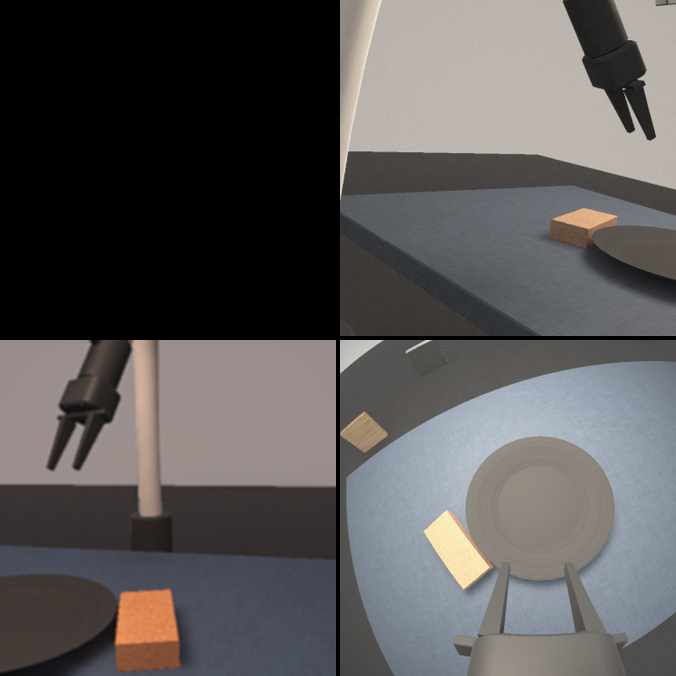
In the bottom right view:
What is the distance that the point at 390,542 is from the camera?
1.226 feet

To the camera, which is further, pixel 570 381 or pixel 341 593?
pixel 341 593

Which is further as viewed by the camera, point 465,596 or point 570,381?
point 570,381

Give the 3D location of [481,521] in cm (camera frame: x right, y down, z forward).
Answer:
(-4.7, 2.4, 33.5)

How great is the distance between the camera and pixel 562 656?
0.055m

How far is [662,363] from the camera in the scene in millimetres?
404

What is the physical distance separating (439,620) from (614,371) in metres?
0.762

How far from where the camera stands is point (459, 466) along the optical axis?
0.388m

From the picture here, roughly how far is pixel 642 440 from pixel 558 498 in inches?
9.90

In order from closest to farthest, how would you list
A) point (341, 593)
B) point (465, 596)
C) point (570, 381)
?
1. point (465, 596)
2. point (570, 381)
3. point (341, 593)

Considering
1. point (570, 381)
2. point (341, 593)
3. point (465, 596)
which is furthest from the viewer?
point (341, 593)

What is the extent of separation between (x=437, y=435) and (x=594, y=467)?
0.354 m

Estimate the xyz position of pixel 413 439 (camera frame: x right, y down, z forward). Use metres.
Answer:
(-0.242, -0.172, 0.434)

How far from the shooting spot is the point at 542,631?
11.23 inches

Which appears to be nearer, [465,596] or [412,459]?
[465,596]

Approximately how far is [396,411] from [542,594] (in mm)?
1807

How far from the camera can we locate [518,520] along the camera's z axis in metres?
0.337

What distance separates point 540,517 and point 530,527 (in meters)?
0.025

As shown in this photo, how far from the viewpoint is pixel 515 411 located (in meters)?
0.405

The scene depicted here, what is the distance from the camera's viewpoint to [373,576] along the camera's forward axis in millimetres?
361

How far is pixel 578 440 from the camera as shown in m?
0.364

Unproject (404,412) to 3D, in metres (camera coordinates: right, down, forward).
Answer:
(-0.899, -0.804, 1.355)

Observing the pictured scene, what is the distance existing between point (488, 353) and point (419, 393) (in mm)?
727
